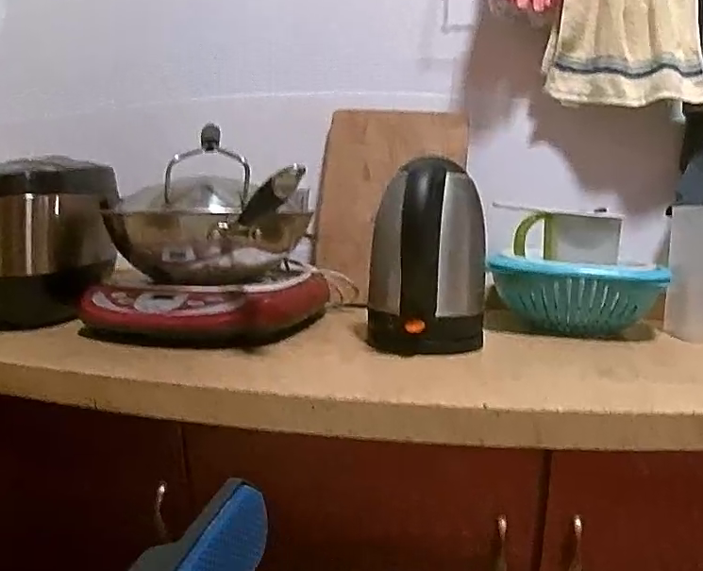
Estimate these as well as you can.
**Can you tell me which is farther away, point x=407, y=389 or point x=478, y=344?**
The farther one is point x=478, y=344.

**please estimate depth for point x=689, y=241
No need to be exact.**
Approximately 78 cm.

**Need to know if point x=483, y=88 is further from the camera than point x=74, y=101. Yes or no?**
no

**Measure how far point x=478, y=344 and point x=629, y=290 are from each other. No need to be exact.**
It comes to 24 cm.

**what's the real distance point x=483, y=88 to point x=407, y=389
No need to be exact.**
Looks like 70 cm.

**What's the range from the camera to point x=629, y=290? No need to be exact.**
Roughly 74 cm.

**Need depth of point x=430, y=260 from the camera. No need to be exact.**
It's 66 cm away.

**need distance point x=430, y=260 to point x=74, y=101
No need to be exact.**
Just about 101 cm.

